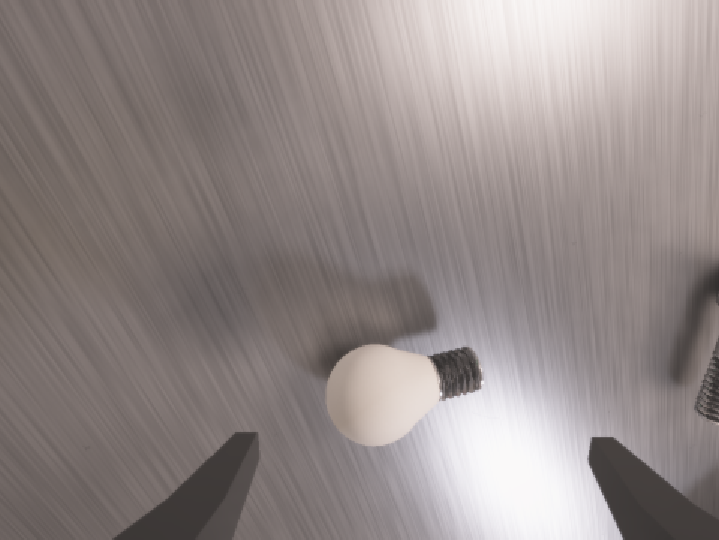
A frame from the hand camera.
[request] Measured only along the gripper's pointing direction, how far away from the fingertips is the bulb at pixel (x=394, y=389)? Use cm.
[reply] 1.5
[request] Which direction, left or right, aligns the end effector with the spot at (x=33, y=432)?
[reply] left
[request] How far are the gripper fingertips from the spot at (x=658, y=180)? Use cm.
[reply] 14.1
[request] How far is the spot at (x=423, y=516) from the end of the gripper fingers? Use cm.
[reply] 10.0
[request] How far ahead along the tool axis is the spot at (x=33, y=432) from the TCP? Use cm.
[reply] 0.8
